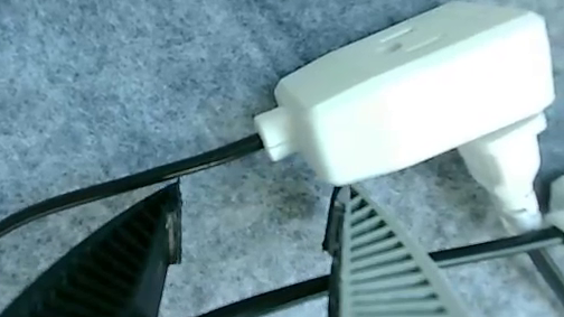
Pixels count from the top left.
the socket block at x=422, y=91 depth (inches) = 3.7
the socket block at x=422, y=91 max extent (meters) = 0.056
